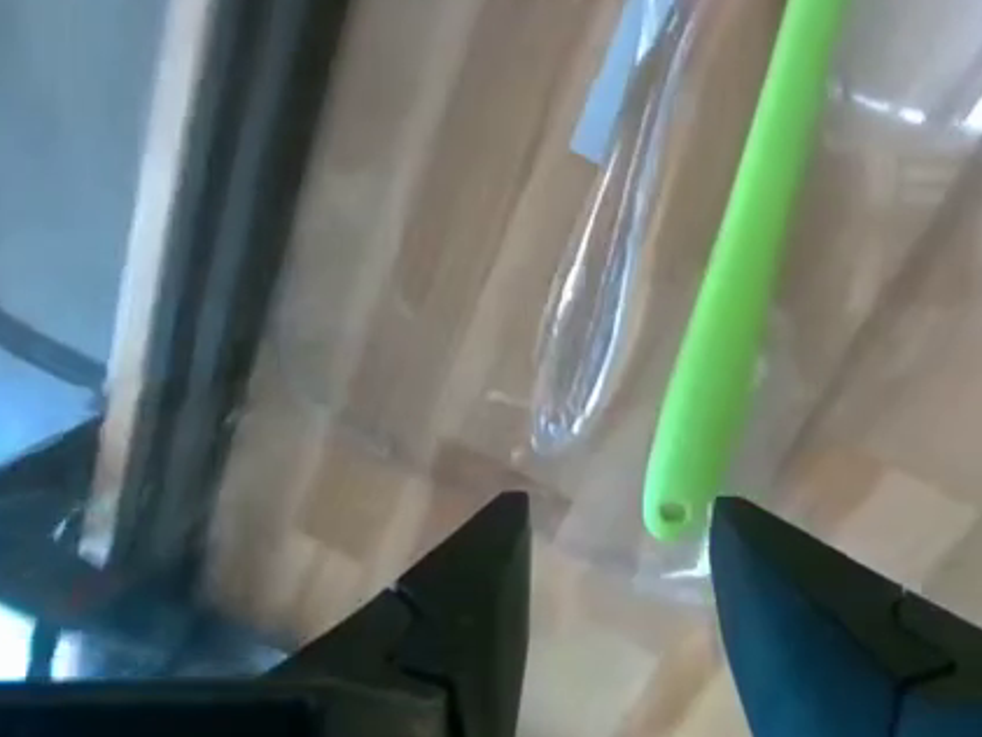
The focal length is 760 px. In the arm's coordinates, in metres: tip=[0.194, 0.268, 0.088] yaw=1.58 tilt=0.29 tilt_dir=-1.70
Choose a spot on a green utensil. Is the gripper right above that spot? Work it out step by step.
Green utensil: at (738, 295)
Where the gripper would land: (692, 375)
Error right in the picture ≈ 0.010 m
Error up in the picture ≈ 0.021 m
Picture right, in the arm's axes = (cos(yaw), sin(yaw)) = (cos(1.58), sin(1.58)) = (-0.009, 1.000)
Picture up, in the arm's axes = (-sin(yaw), cos(yaw)) = (-1.000, -0.009)
Move = error right × picture right + error up × picture up = 0.010 × (-0.009, 1.000) + 0.021 × (-1.000, -0.009) = (-0.021, 0.010) m
New position = tip + move = (0.194, 0.268) + (-0.021, 0.010) = (0.173, 0.278) m
Length of the move = √((-0.021)² + 0.010²) = 0.023 m
Lined up (within 0.02 m)? 0.023 ≥ 0.02, so no
